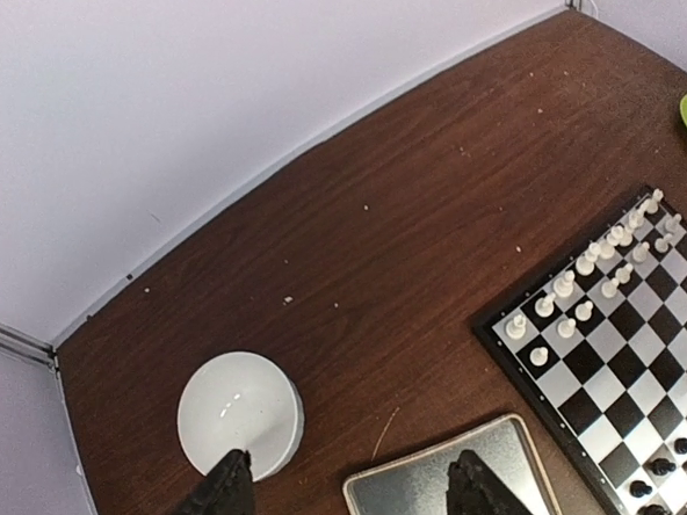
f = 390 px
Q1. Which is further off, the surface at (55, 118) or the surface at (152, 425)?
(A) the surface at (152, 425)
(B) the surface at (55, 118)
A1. A

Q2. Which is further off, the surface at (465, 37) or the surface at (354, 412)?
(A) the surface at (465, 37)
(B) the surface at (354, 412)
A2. A

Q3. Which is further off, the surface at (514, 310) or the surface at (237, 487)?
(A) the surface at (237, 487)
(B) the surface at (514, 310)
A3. B

